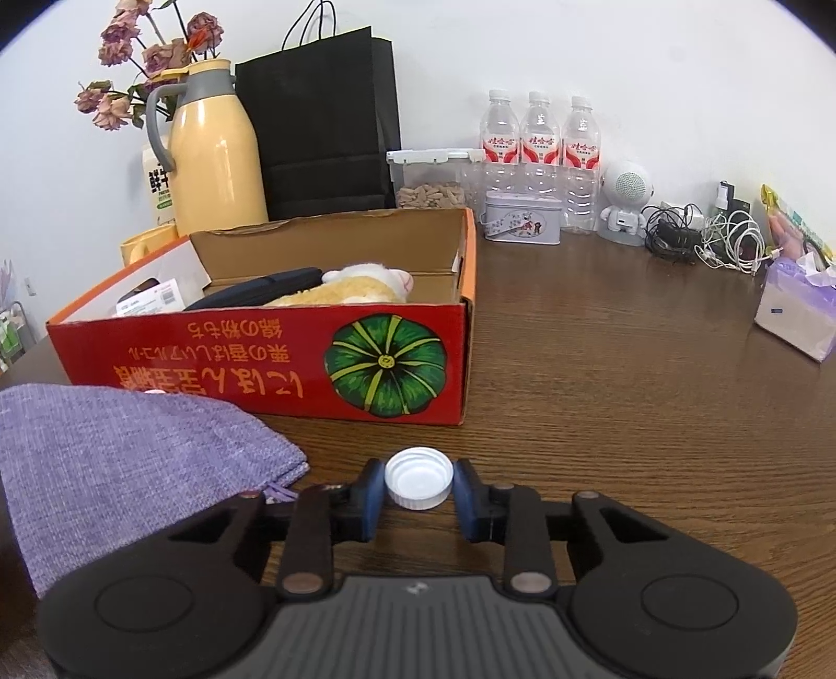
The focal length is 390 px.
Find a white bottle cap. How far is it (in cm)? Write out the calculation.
Pixel: (418, 478)
Edge pixels: (419, 446), (419, 511)
Size in the image = 511 - 446 = 65 px
True size ~ 2.4 cm
Depth = focal length * true size / size in the image = 390 * 2.4 / 65 = 14.4 cm
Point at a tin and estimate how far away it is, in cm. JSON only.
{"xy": [523, 222], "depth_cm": 48.2}
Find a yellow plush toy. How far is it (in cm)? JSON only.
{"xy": [361, 285], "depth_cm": 21.3}
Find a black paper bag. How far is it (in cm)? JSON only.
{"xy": [319, 120], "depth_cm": 46.9}
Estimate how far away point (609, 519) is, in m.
0.080
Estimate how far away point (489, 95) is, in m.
0.475
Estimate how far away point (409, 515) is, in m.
0.161
